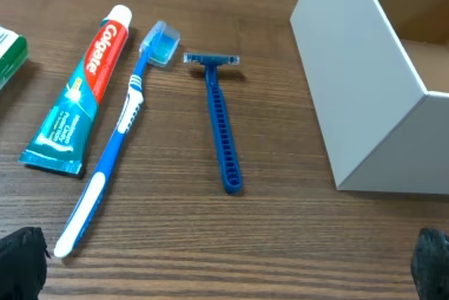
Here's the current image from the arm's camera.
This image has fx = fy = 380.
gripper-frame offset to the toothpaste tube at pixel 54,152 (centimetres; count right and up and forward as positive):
-10.3, -4.7, 11.7
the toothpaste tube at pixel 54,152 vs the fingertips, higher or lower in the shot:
higher
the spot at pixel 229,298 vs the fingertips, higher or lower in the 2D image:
lower
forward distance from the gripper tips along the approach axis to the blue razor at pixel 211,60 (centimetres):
21.0
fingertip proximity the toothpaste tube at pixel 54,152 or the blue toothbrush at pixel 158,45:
toothpaste tube
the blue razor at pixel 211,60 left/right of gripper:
left
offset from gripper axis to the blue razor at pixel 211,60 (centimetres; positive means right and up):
-1.6, -2.3
